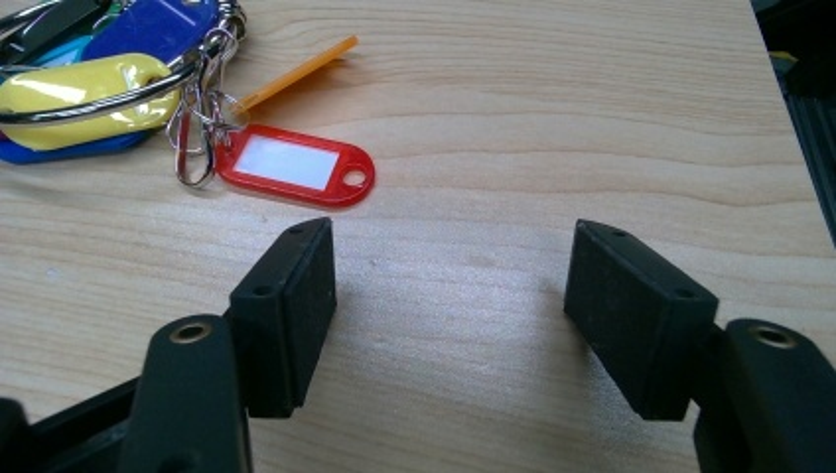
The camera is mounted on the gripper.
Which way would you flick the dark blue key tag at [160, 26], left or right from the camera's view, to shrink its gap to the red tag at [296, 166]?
Right.
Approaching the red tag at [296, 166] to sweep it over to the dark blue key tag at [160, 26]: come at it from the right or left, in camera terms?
Right.
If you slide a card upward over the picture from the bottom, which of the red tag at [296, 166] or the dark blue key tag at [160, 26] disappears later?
The dark blue key tag.
